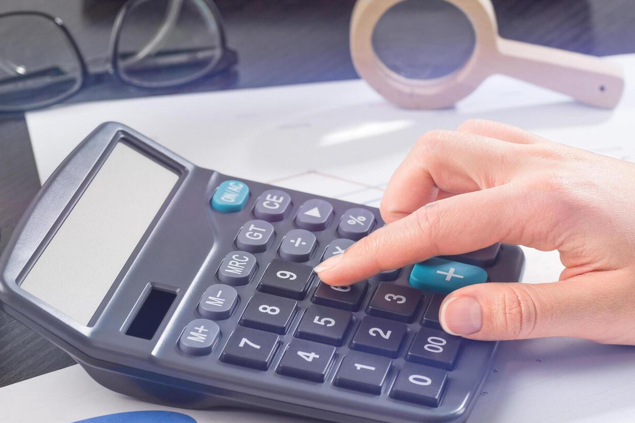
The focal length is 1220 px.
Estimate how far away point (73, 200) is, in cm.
42.1
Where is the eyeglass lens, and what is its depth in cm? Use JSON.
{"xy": [30, 63], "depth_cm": 60.3}
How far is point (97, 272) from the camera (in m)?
0.408
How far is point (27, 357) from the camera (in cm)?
42.3
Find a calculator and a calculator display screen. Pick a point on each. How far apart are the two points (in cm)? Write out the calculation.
Calculator: pixel (238, 296), depth ≈ 41.3 cm
Calculator display screen: pixel (99, 234), depth ≈ 42.0 cm
Offset across the image ≈ 5.3 cm
Depth offset = 42.0 - 41.3 = 0.7 cm
Total distance = sqrt(offset across the image^2 + depth offset^2) = sqrt(5.3^2 + 0.7^2) = 5.3 cm
